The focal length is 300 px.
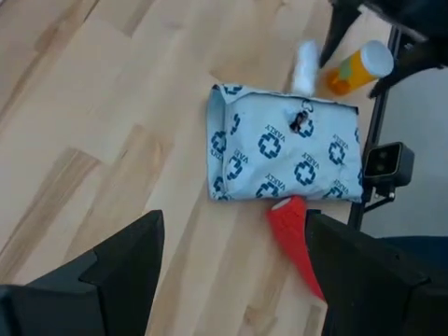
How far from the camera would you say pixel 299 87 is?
0.394m

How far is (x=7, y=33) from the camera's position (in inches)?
10.45

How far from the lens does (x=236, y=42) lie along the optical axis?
38.1 cm

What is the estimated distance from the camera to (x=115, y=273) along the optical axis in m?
0.062

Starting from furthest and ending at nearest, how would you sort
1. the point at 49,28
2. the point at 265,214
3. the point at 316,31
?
the point at 316,31
the point at 265,214
the point at 49,28

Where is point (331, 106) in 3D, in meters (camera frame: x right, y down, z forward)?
(0.126, -0.071, 0.361)

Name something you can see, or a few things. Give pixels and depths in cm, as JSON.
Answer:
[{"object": "small orange vial", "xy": [345, 75], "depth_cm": 41.1}, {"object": "pouch", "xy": [285, 148], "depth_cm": 32.0}]

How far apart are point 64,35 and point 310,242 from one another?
1.004ft

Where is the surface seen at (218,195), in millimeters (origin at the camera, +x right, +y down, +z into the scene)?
(-6, 29, 313)

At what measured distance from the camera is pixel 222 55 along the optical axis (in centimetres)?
36.9

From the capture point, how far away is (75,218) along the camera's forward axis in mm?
265

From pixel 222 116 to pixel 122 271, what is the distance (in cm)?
28.1

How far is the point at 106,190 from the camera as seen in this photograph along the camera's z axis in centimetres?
28.1

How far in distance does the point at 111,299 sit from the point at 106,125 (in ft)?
0.849

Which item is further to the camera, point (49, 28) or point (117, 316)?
point (49, 28)

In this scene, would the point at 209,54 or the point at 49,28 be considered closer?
the point at 49,28

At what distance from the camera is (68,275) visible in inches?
2.34

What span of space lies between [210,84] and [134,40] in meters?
0.096
